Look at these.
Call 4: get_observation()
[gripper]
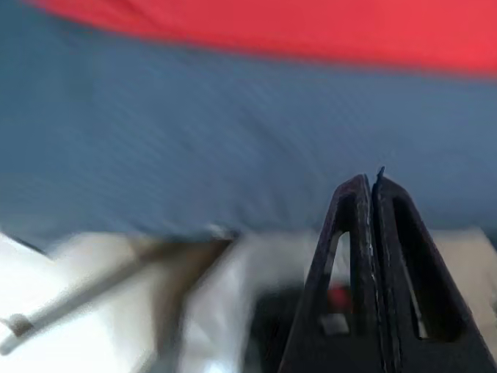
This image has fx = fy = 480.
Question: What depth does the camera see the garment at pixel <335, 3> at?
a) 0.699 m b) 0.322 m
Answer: b)

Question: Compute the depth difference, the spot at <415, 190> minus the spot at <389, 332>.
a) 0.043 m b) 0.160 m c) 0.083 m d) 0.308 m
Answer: d)

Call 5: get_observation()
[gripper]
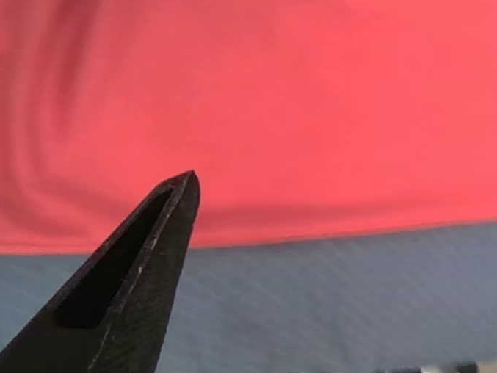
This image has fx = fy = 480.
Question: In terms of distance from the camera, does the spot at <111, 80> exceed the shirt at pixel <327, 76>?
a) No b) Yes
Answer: a)

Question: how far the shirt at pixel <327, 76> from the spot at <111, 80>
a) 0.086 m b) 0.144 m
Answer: a)

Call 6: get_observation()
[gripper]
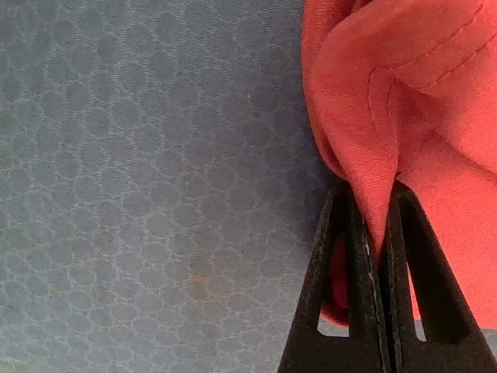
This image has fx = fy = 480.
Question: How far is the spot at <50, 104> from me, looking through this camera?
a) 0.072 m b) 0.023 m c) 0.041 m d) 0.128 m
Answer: d)

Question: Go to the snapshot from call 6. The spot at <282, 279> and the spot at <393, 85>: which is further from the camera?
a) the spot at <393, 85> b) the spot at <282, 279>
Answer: b)

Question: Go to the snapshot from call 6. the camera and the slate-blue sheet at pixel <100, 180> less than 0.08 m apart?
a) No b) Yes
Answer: a)

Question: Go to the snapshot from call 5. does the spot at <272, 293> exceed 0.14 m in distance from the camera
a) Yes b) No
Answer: a)

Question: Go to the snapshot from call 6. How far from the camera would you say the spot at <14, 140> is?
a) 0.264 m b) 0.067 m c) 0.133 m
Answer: c)

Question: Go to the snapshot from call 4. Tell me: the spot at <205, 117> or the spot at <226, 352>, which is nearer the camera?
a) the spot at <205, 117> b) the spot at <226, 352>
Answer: a)

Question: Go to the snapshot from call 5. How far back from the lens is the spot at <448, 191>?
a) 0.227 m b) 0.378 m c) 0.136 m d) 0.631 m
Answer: a)

